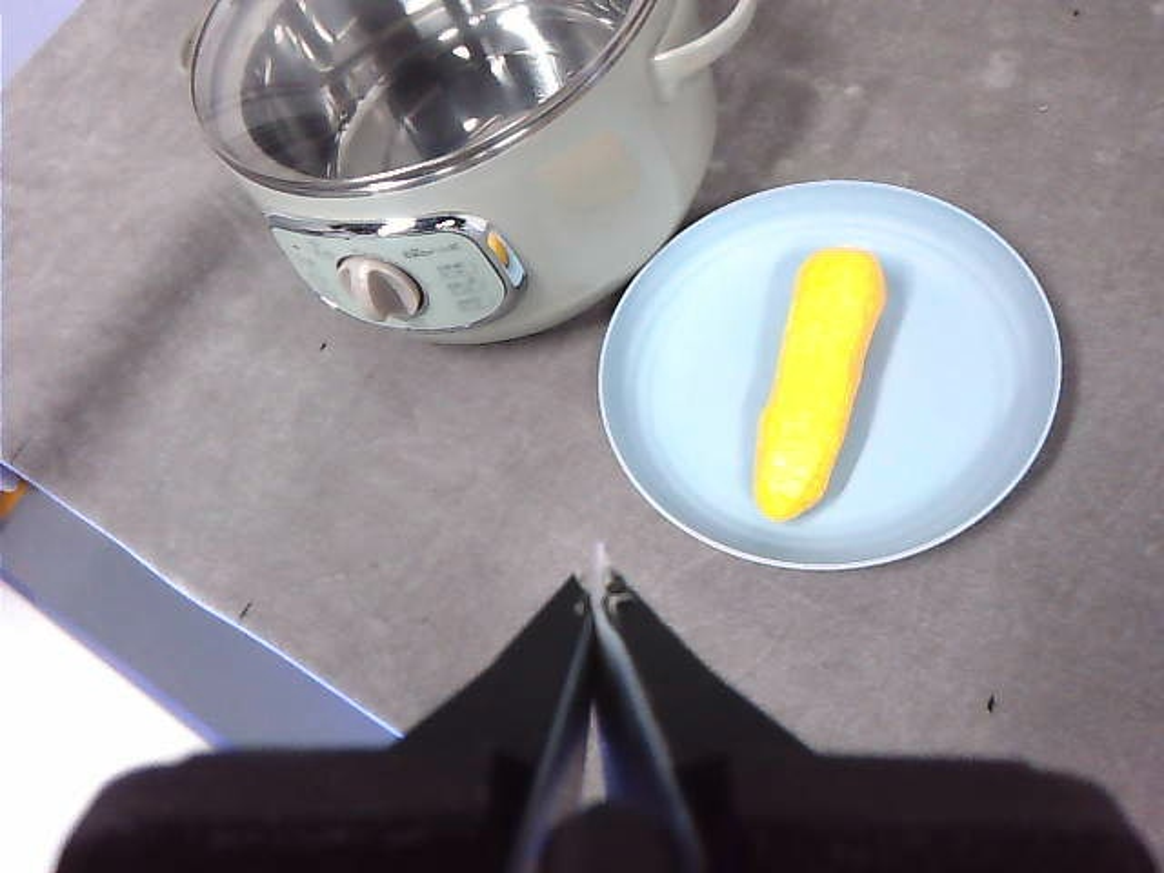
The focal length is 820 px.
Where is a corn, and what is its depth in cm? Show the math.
Position in the image: (821, 382)
Edge pixels: (780, 521), (851, 250)
Apparent size = sqrt((851 - 780)**2 + (521 - 250)**2) = 280 px
Physical size ~ 12.7 cm
Distance = focal length * physical size / apparent size = 820 * 12.7 / 280 = 37.2 cm
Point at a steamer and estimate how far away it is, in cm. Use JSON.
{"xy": [546, 199], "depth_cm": 34.3}
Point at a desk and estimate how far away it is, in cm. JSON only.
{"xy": [273, 473], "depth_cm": 45.2}
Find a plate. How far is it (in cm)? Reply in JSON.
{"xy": [983, 491], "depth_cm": 33.6}
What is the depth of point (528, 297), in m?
0.380
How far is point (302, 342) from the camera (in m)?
0.488
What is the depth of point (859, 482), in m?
0.359
